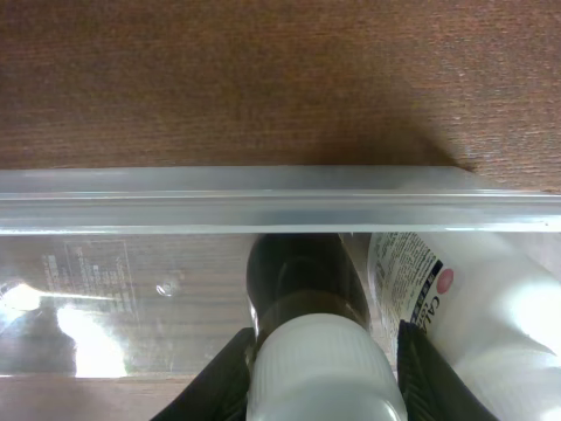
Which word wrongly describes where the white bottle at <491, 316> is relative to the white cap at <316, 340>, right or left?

left

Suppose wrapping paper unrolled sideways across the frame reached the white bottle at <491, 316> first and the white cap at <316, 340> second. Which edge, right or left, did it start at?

right

